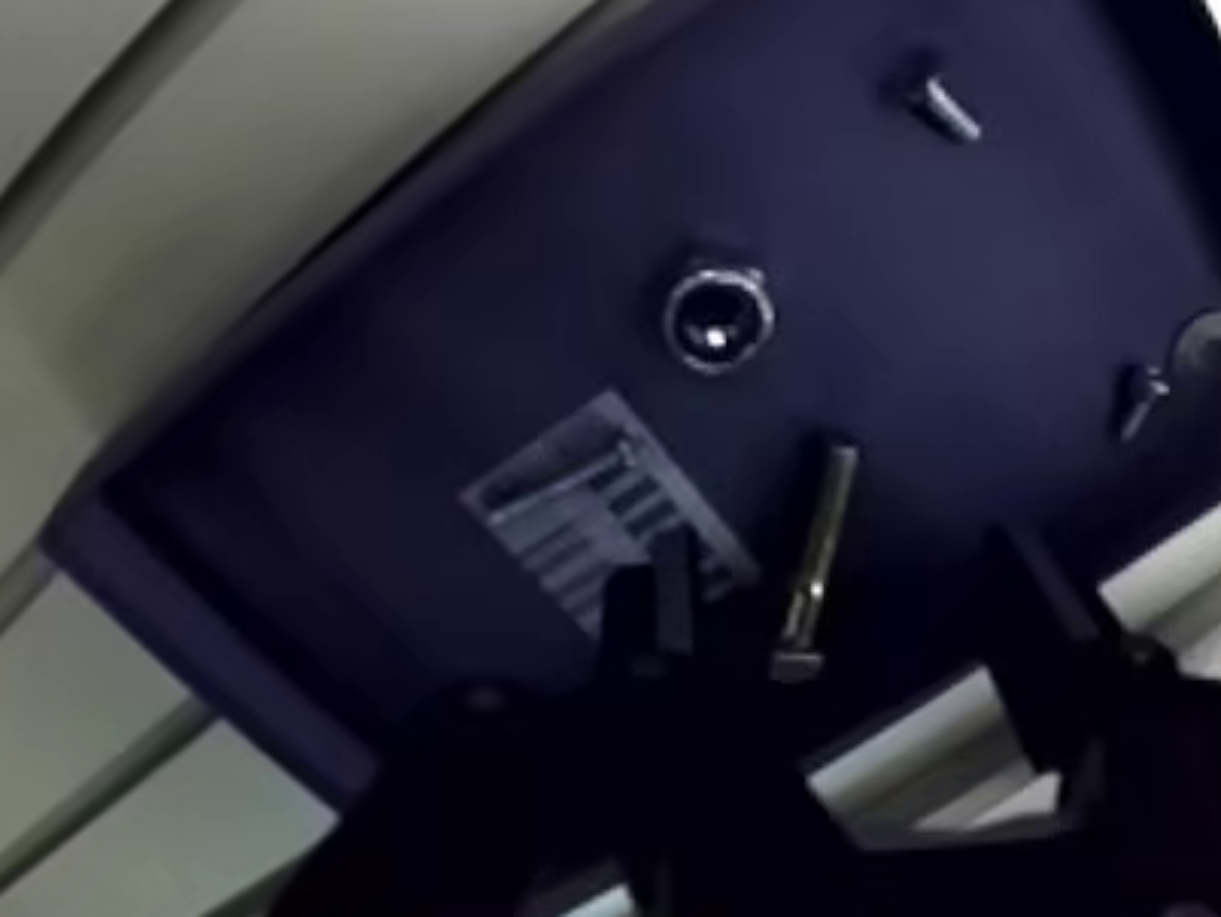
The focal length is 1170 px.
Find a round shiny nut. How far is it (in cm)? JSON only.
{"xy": [715, 317], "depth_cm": 19.3}
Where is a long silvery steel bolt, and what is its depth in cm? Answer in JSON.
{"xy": [812, 557], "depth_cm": 21.3}
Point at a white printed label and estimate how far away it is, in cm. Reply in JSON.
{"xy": [605, 499], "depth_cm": 21.6}
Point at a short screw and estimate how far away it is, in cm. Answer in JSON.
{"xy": [940, 107], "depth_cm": 17.7}
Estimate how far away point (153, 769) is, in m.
0.258
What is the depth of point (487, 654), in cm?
23.3
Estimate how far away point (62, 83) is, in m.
0.179
